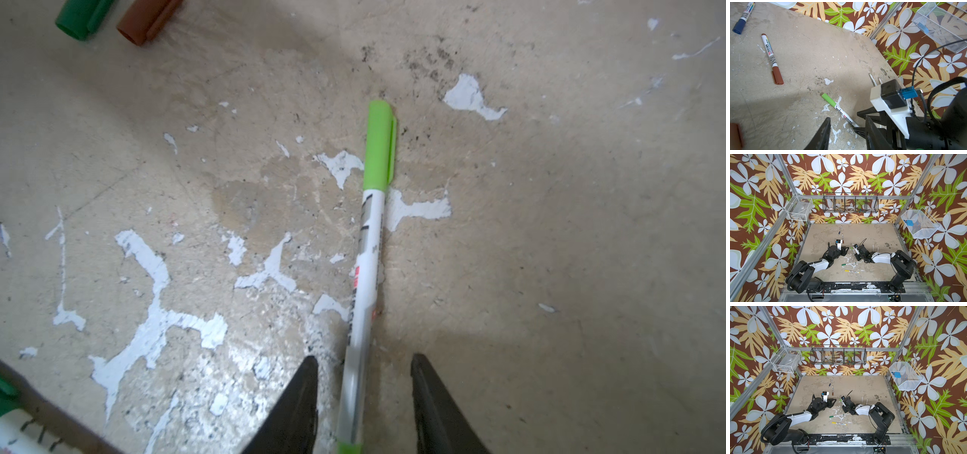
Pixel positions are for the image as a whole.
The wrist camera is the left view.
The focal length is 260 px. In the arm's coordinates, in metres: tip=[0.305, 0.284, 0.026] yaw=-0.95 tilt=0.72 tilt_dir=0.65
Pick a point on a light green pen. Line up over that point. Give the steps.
Light green pen: at (361, 276)
Spot straight below the gripper: (360, 366)
Gap right in the image ≈ 0.001 m
Gap up in the image ≈ 0.032 m
Image right, in the arm's axes = (cos(yaw), sin(yaw)) = (cos(-0.95), sin(-0.95)) = (0.582, -0.813)
Image up, in the arm's axes = (-sin(yaw), cos(yaw)) = (0.813, 0.582)
Move = gap right × image right + gap up × image up = 0.001 × (0.582, -0.813) + 0.032 × (0.813, 0.582) = (0.027, 0.018) m
New position = tip + move = (0.305, 0.284) + (0.027, 0.018) = (0.332, 0.302) m
Length of the move = √(0.027² + 0.018²) = 0.032 m
Lined up before moving (within 0.02 m)? 0.032 ≥ 0.02, so no
